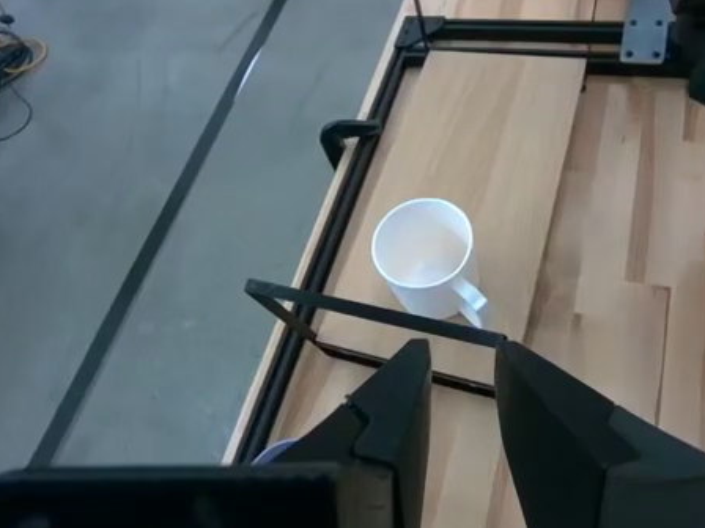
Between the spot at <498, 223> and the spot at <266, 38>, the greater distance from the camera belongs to the spot at <266, 38>.
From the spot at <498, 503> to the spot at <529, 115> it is 43.4 cm.
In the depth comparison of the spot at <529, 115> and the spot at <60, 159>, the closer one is the spot at <529, 115>.
